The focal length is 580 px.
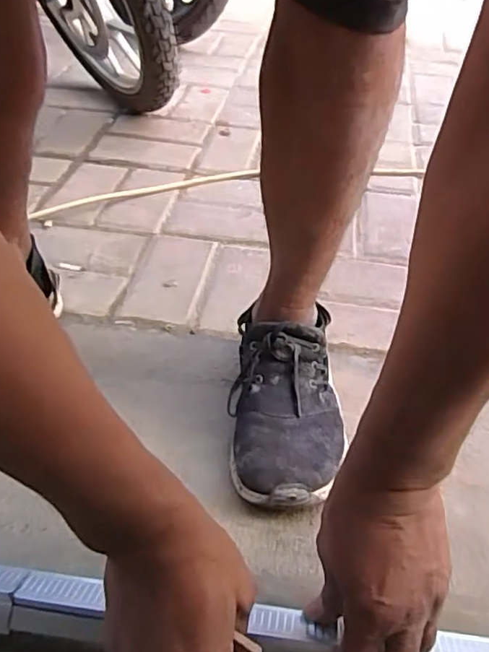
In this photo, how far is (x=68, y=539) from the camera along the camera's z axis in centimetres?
49.0

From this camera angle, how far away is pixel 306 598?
43.8 centimetres

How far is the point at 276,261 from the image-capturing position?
592 mm

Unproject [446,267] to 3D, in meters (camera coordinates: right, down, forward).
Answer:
(0.101, -0.029, 0.284)

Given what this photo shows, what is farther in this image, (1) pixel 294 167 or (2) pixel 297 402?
(2) pixel 297 402

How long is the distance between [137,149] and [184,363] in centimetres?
60.4

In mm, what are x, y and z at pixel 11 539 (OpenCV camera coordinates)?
(-189, 174, 481)

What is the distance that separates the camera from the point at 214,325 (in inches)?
30.75

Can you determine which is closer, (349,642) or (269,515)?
(349,642)

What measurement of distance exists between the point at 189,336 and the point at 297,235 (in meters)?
0.257

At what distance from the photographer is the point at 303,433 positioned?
557mm

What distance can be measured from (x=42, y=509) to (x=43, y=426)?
256 millimetres

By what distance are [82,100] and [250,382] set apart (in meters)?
0.968

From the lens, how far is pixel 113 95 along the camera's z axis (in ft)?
4.303

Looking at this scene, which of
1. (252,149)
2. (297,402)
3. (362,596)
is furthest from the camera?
(252,149)

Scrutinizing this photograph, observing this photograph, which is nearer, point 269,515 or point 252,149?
point 269,515

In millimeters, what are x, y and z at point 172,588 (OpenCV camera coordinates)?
(-39, 146, 321)

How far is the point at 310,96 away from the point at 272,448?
310mm

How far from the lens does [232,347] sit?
2.445 feet

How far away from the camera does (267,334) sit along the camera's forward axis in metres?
0.583

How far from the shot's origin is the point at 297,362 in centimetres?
58.8

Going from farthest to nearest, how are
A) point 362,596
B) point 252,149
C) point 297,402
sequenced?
point 252,149
point 297,402
point 362,596

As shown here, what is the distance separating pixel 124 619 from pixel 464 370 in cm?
23.7
